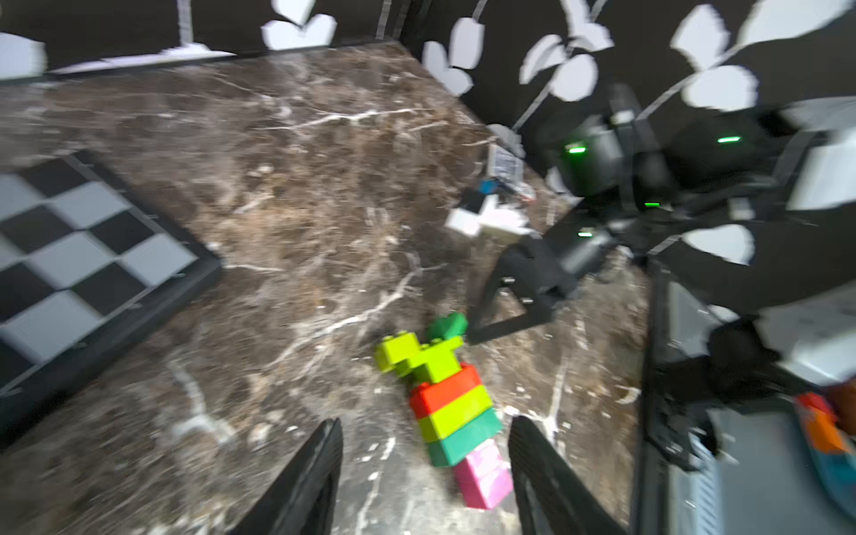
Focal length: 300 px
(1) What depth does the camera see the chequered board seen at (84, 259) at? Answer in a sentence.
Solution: The depth of the chequered board seen at (84, 259) is 20.7cm.
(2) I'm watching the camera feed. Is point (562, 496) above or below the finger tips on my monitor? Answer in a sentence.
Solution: Point (562, 496) appears below the finger tips in the photo.
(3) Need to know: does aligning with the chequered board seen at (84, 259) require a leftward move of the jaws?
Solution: yes
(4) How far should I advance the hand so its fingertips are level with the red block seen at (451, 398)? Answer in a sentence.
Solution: The along-axis distance from the fingertips to the red block seen at (451, 398) works out to 12.4cm.
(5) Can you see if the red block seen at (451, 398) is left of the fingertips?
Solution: no
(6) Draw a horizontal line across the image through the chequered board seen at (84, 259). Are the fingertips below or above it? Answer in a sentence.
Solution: In the image, the fingertips are below the chequered board seen at (84, 259).
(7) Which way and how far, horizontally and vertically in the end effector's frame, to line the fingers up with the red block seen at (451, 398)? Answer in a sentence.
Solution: Aligning the claw with the red block seen at (451, 398) in the end effector's frame takes 2.8cm to the right and 13.7cm down.
